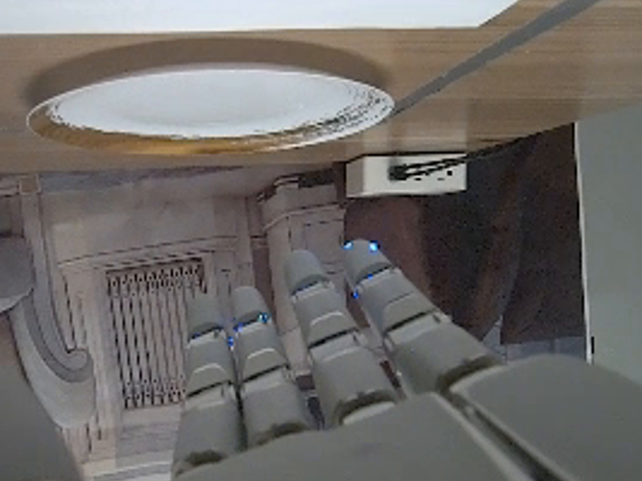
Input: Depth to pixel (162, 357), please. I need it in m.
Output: approx. 0.727 m
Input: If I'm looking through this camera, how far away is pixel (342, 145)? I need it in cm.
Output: approx. 64.8 cm
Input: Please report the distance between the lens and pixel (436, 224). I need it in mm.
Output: approx. 851 mm
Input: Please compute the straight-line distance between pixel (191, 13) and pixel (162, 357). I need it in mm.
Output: approx. 568 mm
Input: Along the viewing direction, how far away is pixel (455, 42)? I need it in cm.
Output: approx. 32.6 cm
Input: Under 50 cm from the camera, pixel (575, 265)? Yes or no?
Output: no
